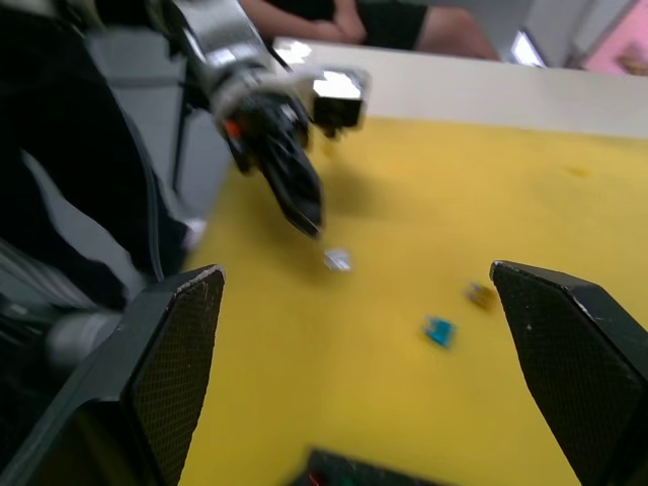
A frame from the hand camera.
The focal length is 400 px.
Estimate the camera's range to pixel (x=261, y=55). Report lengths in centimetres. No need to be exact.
The depth is 30cm.
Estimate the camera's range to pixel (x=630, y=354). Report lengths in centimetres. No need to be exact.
The depth is 6cm.
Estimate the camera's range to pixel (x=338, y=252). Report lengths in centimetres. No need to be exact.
The depth is 31cm.
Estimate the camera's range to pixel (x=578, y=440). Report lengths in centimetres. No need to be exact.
The depth is 7cm.
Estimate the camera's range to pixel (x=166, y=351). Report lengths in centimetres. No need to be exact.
The depth is 7cm.
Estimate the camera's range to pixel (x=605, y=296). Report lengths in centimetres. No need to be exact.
The depth is 7cm.
